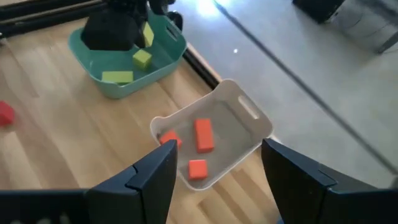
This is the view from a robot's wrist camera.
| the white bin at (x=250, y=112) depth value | 16.1 inches |
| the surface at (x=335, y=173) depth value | 2.6 inches |
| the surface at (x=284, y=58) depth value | 76.9 inches |
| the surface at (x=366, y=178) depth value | 58.7 inches |
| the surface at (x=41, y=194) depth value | 1.4 inches |
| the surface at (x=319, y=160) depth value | 58.0 inches |
